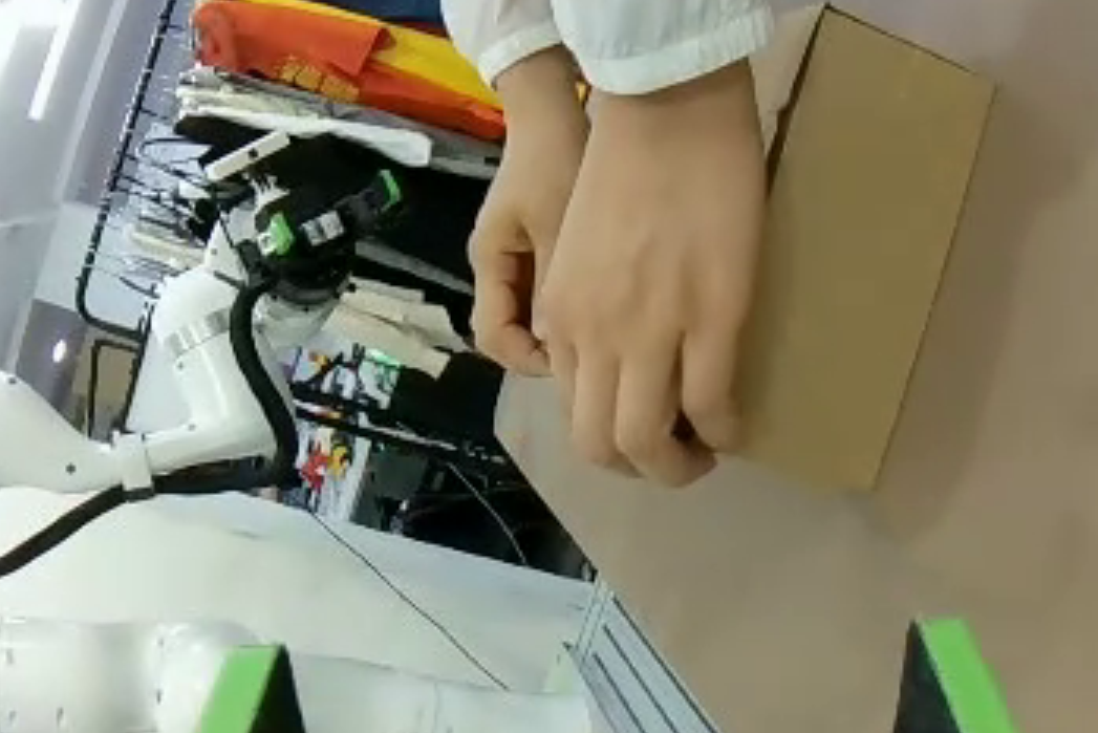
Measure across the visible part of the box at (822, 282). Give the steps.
Real span ≈ 18.1 cm
Opposite edges: (774, 469), (887, 33)
Span in pixels = √((887 - 774)² + (469 - 33)²) = 450 px
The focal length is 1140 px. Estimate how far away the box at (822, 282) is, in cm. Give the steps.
Depth = focal length · real span / span in pixels = 1140 · 18.1 / 450 = 45.9 cm
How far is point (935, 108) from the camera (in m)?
0.444
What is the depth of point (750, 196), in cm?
41.1
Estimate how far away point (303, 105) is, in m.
2.048
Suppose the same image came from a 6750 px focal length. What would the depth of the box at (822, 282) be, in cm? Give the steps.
Depth = focal length · real span / span in pixels = 6750 · 18.1 / 450 = 271.5 cm
